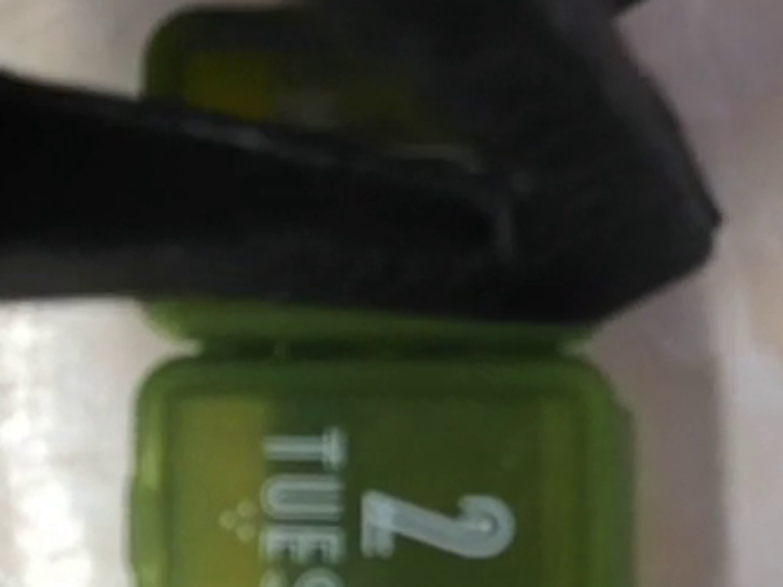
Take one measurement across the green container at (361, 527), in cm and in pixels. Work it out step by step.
Real span ≈ 4.2 cm
Edges: (132, 527), (629, 527)
Span in pixels = 629 - 132 = 497 px
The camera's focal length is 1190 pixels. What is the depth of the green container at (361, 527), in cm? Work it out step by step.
Distance = focal length × real span / span in pixels = 1190 × 4.2 / 497 = 10.1 cm
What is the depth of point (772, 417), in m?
0.117
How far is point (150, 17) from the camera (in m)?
0.127
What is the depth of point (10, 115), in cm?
7.5
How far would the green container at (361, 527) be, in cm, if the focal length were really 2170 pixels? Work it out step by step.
Distance = focal length × real span / span in pixels = 2170 × 4.2 / 497 = 18.3 cm
